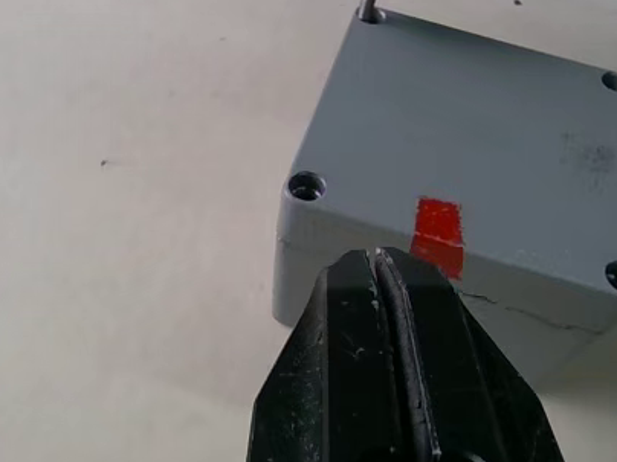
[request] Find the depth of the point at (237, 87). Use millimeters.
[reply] About 220 mm from the camera.
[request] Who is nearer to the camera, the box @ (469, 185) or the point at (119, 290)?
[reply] The box @ (469, 185) sits closer.
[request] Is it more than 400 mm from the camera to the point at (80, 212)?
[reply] Nope
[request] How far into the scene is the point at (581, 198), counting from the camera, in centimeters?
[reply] 13.1 cm, roughly.
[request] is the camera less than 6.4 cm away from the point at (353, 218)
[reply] Nope
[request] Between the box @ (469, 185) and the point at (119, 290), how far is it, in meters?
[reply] Around 0.101 m, point to point.
